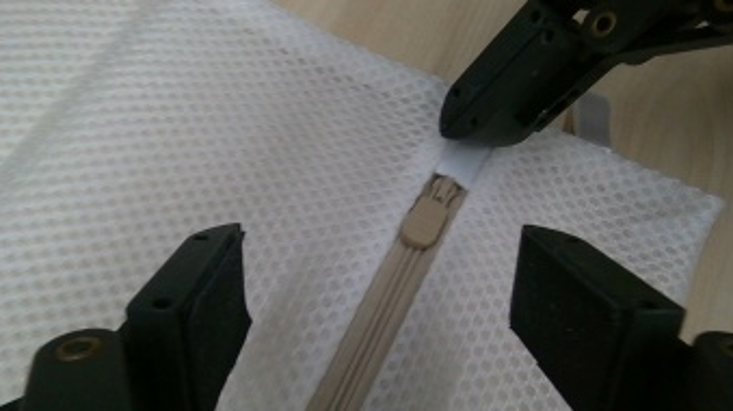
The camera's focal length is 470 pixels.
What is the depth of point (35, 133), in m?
0.145
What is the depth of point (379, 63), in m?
0.170
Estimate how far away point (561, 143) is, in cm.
16.5
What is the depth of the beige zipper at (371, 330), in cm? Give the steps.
Actual size ≈ 1.3 cm
Opposite edges: (352, 321), (392, 341)
Apparent size = sqrt((392 - 352)^2 + (341 - 321)^2) = 45 px
Depth = focal length * actual size / apparent size = 470 * 1.3 / 45 = 13.6 cm
